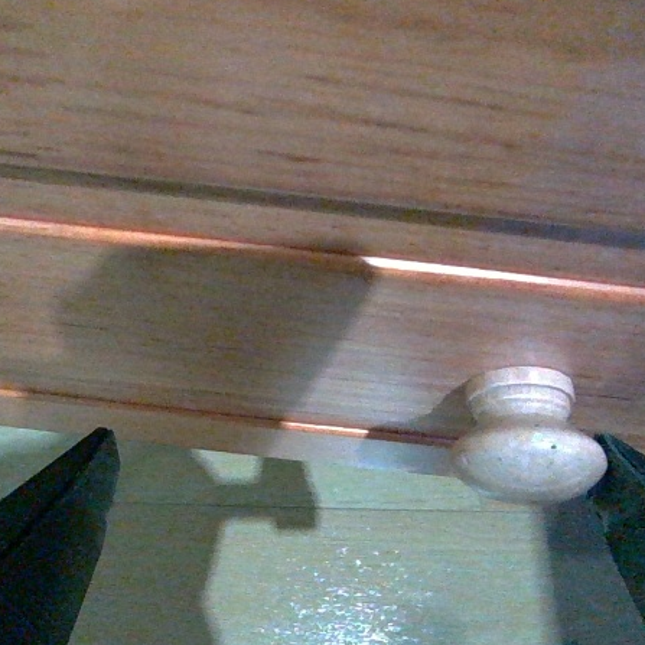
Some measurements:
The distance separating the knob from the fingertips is 0.03 m.
